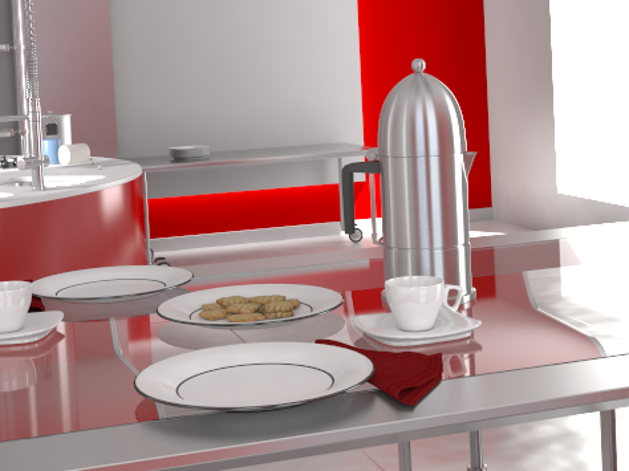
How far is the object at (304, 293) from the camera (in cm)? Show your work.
Edge pixels: (157, 310), (343, 300)
Physical span ≈ 21.5 cm
Span in the image = √((343 − 157)² + (310 − 300)²) = 186 px
Focal length ≈ 1180 px
Depth = focal length × physical span ÷ span in the image = 1180 × 21.5 ÷ 186 = 136.4 cm
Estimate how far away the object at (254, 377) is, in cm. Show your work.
Edge pixels: (135, 377), (370, 375)
Physical span ≈ 21.3 cm
Span in the image = √((370 − 135)² + (377 − 375)²) = 235 px
Depth = focal length × physical span ÷ span in the image = 1180 × 21.3 ÷ 235 = 107.0 cm
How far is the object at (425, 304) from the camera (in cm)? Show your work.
Edge pixels: (384, 295), (464, 295)
Physical span ≈ 8.4 cm
Span in the image = 464 − 384 = 80 px
Depth = focal length × physical span ÷ span in the image = 1180 × 8.4 ÷ 80 = 123.9 cm
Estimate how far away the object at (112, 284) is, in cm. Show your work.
Edge pixels: (31, 286), (191, 278)
Physical span ≈ 20.9 cm
Span in the image = √((191 − 31)² + (286 − 278)²) = 160 px
Depth = focal length × physical span ÷ span in the image = 1180 × 20.9 ÷ 160 = 154.1 cm
